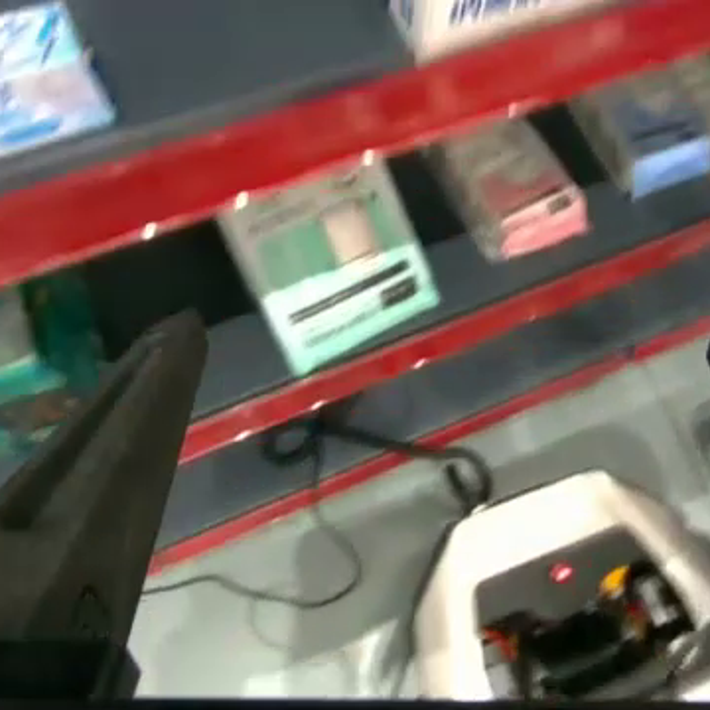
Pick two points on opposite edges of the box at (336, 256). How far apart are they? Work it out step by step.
Actual size ≈ 17.1 cm
Endpoints: (256, 297), (406, 222)
Size in the image = sqrt((406 - 256)^2 + (297 - 222)^2) = 168 px
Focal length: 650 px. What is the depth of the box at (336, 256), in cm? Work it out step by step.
Distance from the camera = focal length * actual size / size in the image = 650 * 17.1 / 168 = 66.2 cm
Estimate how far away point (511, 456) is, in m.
1.174
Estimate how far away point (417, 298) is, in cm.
68.9
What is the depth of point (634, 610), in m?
0.938
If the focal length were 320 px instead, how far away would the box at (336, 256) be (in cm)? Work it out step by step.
Distance from the camera = focal length * actual size / size in the image = 320 * 17.1 / 168 = 32.6 cm
